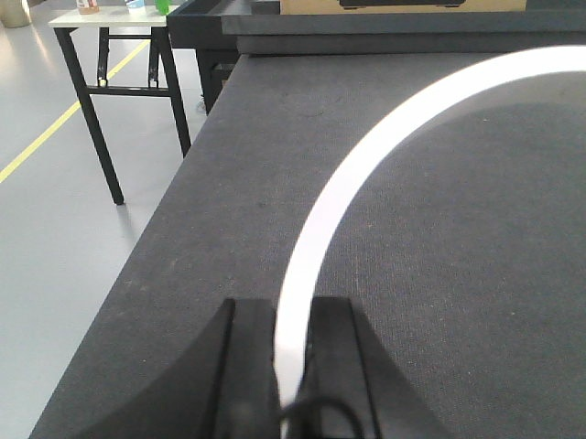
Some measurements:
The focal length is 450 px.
what depth is the PVC pipe located at (334,183) at
around 11 centimeters

Which one is deeper in the image, pixel (230,156) or pixel (469,402)?
pixel (230,156)

How far is pixel (334,385) from me, looking through this camera?
around 8 centimeters

